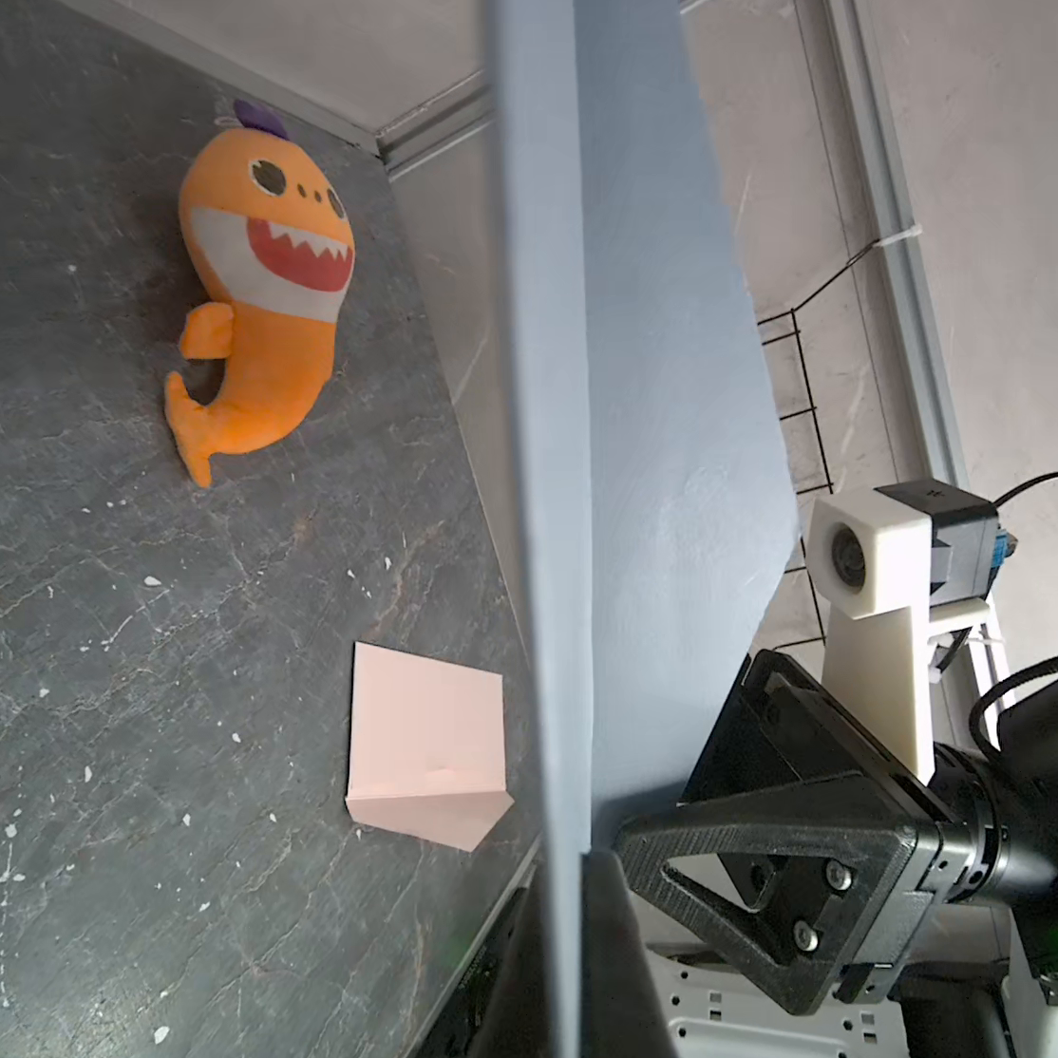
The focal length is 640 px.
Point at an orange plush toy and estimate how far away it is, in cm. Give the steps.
Position in the image: (264, 219)
Endpoints: (250, 450), (275, 116)
Size in the image = sqrt((275 - 250)**2 + (450 - 116)**2) = 335 px
True size ~ 21.7 cm
Depth = focal length * true size / size in the image = 640 * 21.7 / 335 = 41.5 cm
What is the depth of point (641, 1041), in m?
0.063
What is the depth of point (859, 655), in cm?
21.1
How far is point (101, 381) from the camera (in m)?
0.377
